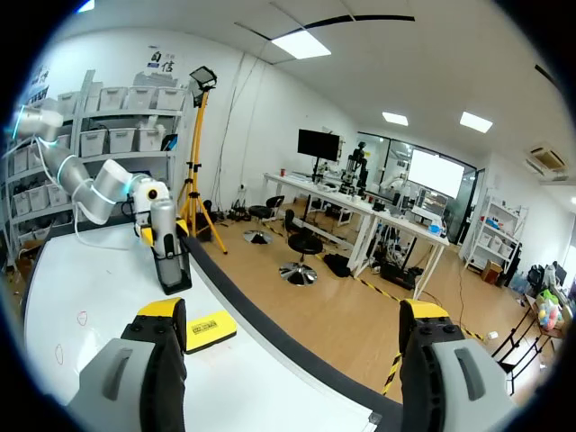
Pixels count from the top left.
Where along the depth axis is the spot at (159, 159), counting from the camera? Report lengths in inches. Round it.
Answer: 72 in
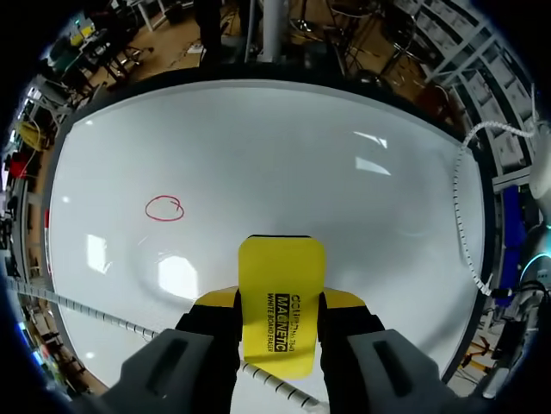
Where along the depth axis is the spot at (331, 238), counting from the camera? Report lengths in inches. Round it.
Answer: 6 in
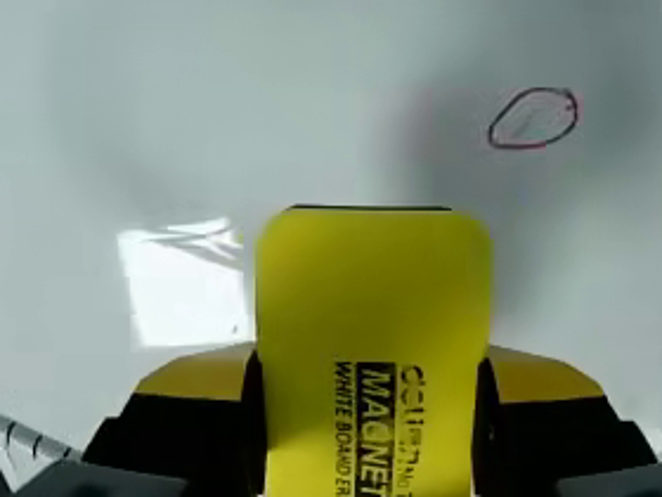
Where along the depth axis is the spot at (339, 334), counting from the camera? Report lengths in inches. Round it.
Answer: 4 in
